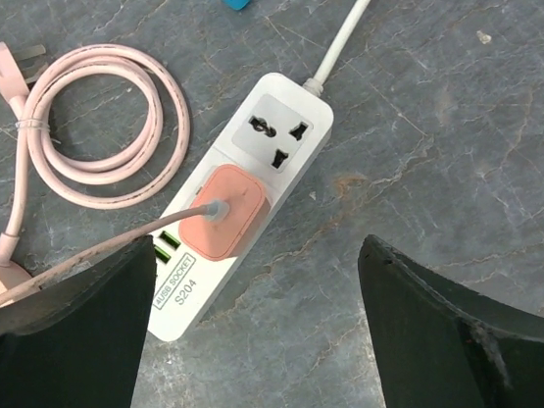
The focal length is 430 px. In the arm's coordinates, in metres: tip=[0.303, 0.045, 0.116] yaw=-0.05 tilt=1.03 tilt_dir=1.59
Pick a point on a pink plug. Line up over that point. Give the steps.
Pink plug: at (223, 216)
Spot straight below the gripper: (278, 247)
Error right in the picture ≈ -0.020 m
Error up in the picture ≈ 0.013 m
Picture right, in the arm's axes = (cos(yaw), sin(yaw)) = (cos(-0.05), sin(-0.05)) = (0.999, -0.050)
Picture up, in the arm's axes = (-sin(yaw), cos(yaw)) = (0.050, 0.999)
Move = error right * picture right + error up * picture up = -0.020 * (0.999, -0.050) + 0.013 * (0.050, 0.999) = (-0.019, 0.014) m
New position = tip + move = (0.303, 0.045) + (-0.019, 0.014) = (0.284, 0.059) m
Distance to move = sqrt((-0.019)^2 + 0.014^2) = 0.024 m
Already lined up (within 0.02 m)? 0.024 >= 0.02, so no
